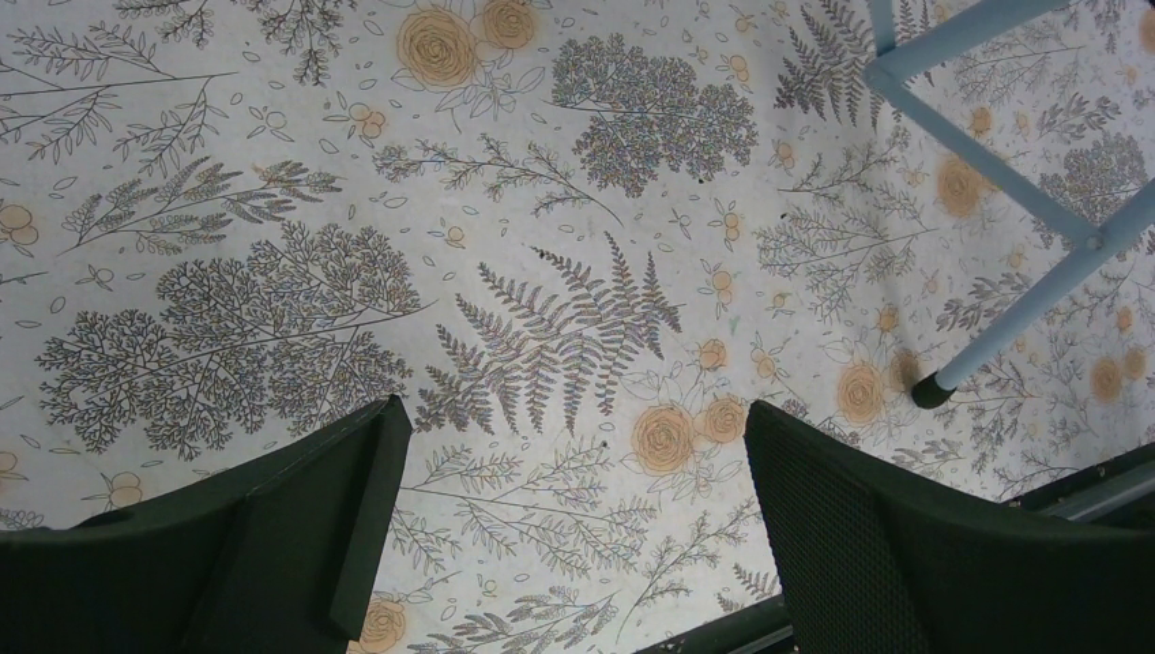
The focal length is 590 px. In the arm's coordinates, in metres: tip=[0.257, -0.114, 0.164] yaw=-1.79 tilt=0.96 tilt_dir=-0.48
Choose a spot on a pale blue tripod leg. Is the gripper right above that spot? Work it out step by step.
Pale blue tripod leg: pixel (1124, 225)
Where the gripper would land: (466, 380)
Offset right in the image ≈ 0.266 m
Offset up in the image ≈ 0.072 m
Image right, in the arm's axes = (cos(yaw), sin(yaw)) = (cos(-1.79), sin(-1.79)) = (-0.217, -0.976)
Image up, in the arm's axes = (-sin(yaw), cos(yaw)) = (0.976, -0.217)
Move = offset right × image right + offset up × image up = 0.266 × (-0.217, -0.976) + 0.072 × (0.976, -0.217) = (0.013, -0.275) m
Target = tip + move = (0.257, -0.114) + (0.013, -0.275) = (0.270, -0.389) m
Distance to move = √(0.013² + (-0.275)²) = 0.275 m
Lined up (within 0.02 m)? 0.275 ≥ 0.02, so no
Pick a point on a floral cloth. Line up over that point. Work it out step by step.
Floral cloth: pixel (579, 218)
Where the gripper would land: (466, 380)
Offset right in the image ≈ 0.059 m
Offset up in the image ≈ 0.087 m
Image right, in the arm's axes = (cos(yaw), sin(yaw)) = (cos(-1.79), sin(-1.79)) = (-0.217, -0.976)
Image up, in the arm's axes = (-sin(yaw), cos(yaw)) = (0.976, -0.217)
Move = offset right × image right + offset up × image up = 0.059 × (-0.217, -0.976) + 0.087 × (0.976, -0.217) = (0.072, -0.076) m
Target = tip + move = (0.257, -0.114) + (0.072, -0.076) = (0.329, -0.190) m
Distance to move = √(0.072² + (-0.076)²) = 0.105 m
Lined up before moving (within 0.02 m)? 0.105 ≥ 0.02, so no
